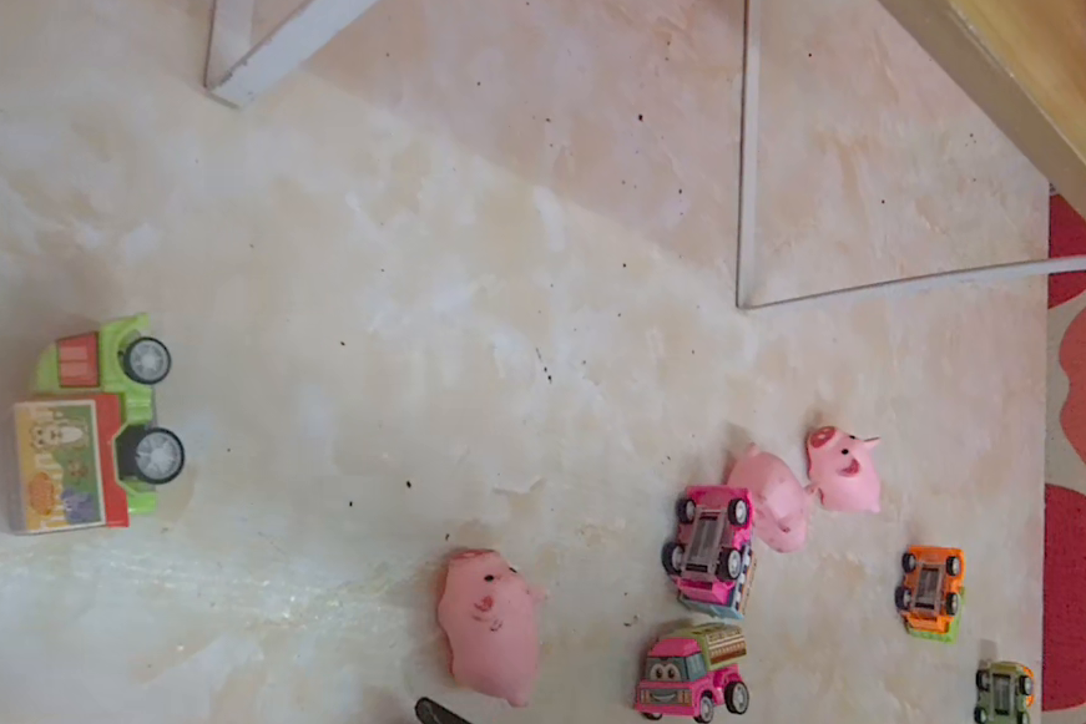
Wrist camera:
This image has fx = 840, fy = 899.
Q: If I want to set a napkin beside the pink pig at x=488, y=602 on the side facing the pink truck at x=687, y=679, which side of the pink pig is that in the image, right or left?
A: Right
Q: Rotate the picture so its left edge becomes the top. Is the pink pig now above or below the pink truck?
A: Above
